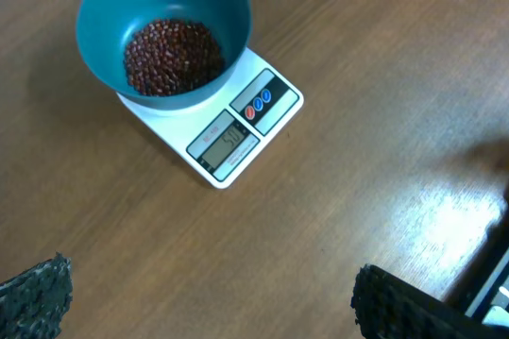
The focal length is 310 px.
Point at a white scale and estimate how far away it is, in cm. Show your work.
Pixel: (218, 132)
Endpoints: (169, 146), (254, 52)
Span in the image = sqrt((254 - 169)^2 + (146 - 52)^2) = 127 px
Physical span: about 15.5 cm
Distance = focal length * physical span / span in the image = 310 * 15.5 / 127 = 37.8 cm
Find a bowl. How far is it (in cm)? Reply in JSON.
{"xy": [110, 19], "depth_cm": 33.1}
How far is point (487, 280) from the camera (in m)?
0.31
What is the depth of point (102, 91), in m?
0.39
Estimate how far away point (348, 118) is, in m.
0.37
